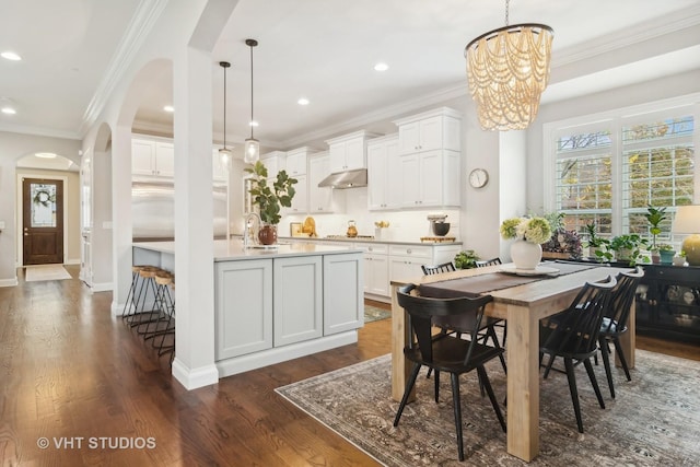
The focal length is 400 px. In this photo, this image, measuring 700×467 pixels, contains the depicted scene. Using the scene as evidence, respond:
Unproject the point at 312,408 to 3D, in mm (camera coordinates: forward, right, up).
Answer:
(2455, -232, -1074)

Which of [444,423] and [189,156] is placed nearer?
[444,423]

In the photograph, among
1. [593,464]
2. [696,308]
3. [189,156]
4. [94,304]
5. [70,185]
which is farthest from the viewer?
[70,185]

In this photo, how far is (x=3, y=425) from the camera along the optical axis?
7.38 feet

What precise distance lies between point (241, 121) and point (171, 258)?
3383 mm

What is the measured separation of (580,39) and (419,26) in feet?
5.36

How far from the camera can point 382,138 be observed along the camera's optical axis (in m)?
5.99

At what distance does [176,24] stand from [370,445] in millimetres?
3101

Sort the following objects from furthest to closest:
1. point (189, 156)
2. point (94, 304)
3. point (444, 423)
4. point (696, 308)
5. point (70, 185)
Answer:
1. point (70, 185)
2. point (94, 304)
3. point (696, 308)
4. point (189, 156)
5. point (444, 423)

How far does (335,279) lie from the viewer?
370 centimetres

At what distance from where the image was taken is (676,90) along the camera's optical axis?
4.11 metres

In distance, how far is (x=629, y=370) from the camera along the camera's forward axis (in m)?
3.05

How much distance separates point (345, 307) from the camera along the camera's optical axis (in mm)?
3785

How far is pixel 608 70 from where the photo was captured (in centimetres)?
397

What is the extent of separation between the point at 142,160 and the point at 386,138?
12.9ft

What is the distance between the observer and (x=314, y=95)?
561cm

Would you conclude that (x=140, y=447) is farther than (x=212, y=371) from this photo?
No

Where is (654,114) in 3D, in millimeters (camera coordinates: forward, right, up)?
(4277, 3257, 1275)

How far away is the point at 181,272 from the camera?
9.55 feet

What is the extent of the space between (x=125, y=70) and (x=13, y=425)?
139 inches

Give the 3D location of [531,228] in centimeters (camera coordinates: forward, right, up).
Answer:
(273, 123, 4)

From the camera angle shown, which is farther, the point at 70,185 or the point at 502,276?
the point at 70,185

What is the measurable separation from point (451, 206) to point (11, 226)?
7.71 m
